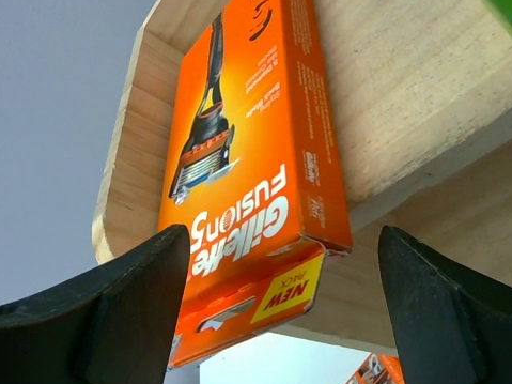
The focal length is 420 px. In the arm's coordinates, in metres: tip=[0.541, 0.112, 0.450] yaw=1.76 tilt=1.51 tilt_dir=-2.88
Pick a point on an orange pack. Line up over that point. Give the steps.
Orange pack: pixel (254, 182)
Spot straight below the gripper: (275, 228)
Error right in the image ~ -0.006 m
Error up in the image ~ 0.021 m
Image right, in the arm's axes = (cos(yaw), sin(yaw)) = (cos(1.76), sin(1.76)) = (-0.188, 0.982)
Image up, in the arm's axes = (-sin(yaw), cos(yaw)) = (-0.982, -0.188)
Move = error right * image right + error up * image up = -0.006 * (-0.188, 0.982) + 0.021 * (-0.982, -0.188) = (-0.019, -0.010) m
New position = tip + move = (0.541, 0.112) + (-0.019, -0.010) = (0.522, 0.102) m
Length of the move = sqrt((-0.019)**2 + (-0.010)**2) = 0.021 m
Lined up already (within 0.02 m)? 0.021 >= 0.02, so no
